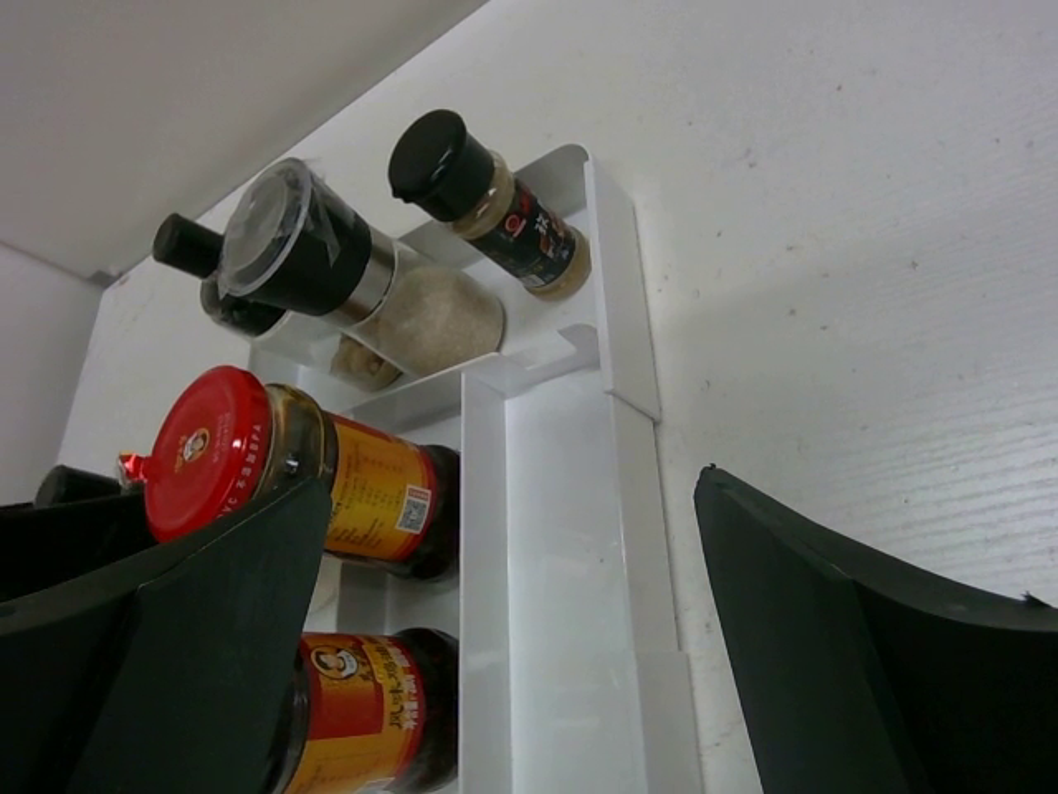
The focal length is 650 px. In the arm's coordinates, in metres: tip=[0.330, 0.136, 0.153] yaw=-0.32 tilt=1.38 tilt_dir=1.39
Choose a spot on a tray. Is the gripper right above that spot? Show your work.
Tray: at (574, 674)
Where the gripper would land: (726, 575)
Offset right in the picture ≈ -0.068 m
Offset up in the picture ≈ -0.031 m
Picture right, in the arm's axes = (cos(yaw), sin(yaw)) = (cos(-0.32), sin(-0.32)) = (0.949, -0.315)
Picture up, in the arm's axes = (-sin(yaw), cos(yaw)) = (0.315, 0.949)
Move = offset right × picture right + offset up × picture up = -0.068 × (0.949, -0.315) + (-0.031) × (0.315, 0.949) = (-0.074, -0.008) m
New position = tip + move = (0.330, 0.136) + (-0.074, -0.008) = (0.256, 0.128) m
Distance to move = √((-0.074)² + (-0.008)²) = 0.074 m
Lined up (within 0.02 m)? 0.074 ≥ 0.02, so no
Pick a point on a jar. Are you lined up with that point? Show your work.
Jar: at (442, 172)
Where the gripper would land: (726, 575)
Offset right in the picture ≈ -0.050 m
Offset up in the picture ≈ 0.145 m
Picture right, in the arm's axes = (cos(yaw), sin(yaw)) = (cos(-0.32), sin(-0.32)) = (0.949, -0.315)
Picture up, in the arm's axes = (-sin(yaw), cos(yaw)) = (0.315, 0.949)
Move = offset right × picture right + offset up × picture up = -0.050 × (0.949, -0.315) + 0.145 × (0.315, 0.949) = (-0.002, 0.153) m
New position = tip + move = (0.330, 0.136) + (-0.002, 0.153) = (0.328, 0.289) m
Distance to move = √((-0.002)² + 0.153²) = 0.153 m
Lined up (within 0.02 m)? 0.153 ≥ 0.02, so no
